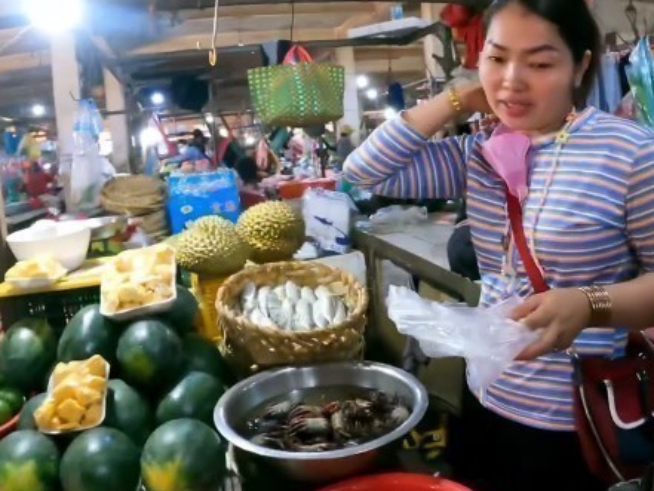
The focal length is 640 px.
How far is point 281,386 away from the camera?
2.42 m

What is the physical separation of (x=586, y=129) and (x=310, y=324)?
60.3 inches

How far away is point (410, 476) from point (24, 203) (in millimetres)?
9514

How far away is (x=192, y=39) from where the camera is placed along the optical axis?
33.3ft

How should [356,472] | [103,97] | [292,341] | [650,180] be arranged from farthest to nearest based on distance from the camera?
[103,97] → [292,341] → [356,472] → [650,180]

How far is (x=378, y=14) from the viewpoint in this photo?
9.03 metres

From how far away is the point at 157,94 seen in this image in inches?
424

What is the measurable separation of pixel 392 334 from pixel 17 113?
1708cm

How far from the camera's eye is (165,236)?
508cm

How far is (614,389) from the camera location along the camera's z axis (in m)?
1.53

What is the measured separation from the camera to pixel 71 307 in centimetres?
303

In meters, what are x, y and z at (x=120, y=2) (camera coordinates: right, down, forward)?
(-1.87, -2.21, 5.85)

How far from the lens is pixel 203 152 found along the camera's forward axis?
10501 millimetres

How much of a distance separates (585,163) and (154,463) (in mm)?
1553

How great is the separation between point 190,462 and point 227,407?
24cm

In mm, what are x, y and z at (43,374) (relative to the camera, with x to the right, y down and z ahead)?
(-1193, 544, 2721)

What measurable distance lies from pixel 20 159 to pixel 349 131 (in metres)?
6.07

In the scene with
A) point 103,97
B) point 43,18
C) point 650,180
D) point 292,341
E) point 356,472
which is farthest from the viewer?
point 103,97

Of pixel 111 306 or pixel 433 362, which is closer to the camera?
pixel 111 306

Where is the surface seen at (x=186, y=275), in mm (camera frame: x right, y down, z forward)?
(-868, 184, 3962)

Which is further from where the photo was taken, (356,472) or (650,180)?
(356,472)

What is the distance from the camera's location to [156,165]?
29.2 ft

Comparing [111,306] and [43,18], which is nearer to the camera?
[111,306]
